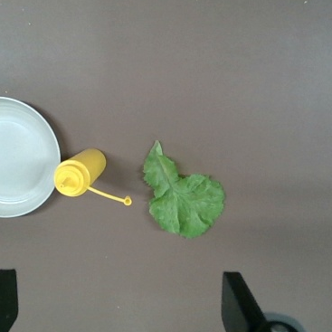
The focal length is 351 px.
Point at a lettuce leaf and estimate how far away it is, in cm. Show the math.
Location: (184, 195)
Opposite edges: (143, 173), (215, 222)
Apparent span = sqrt((215 - 143)^2 + (222 - 173)^2) = 87 px
Real span ≈ 14.5 cm
Depth = focal length * real span / apparent span = 351 * 14.5 / 87 = 58.5 cm
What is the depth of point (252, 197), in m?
0.582
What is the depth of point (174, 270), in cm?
60.7
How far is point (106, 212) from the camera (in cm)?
59.7
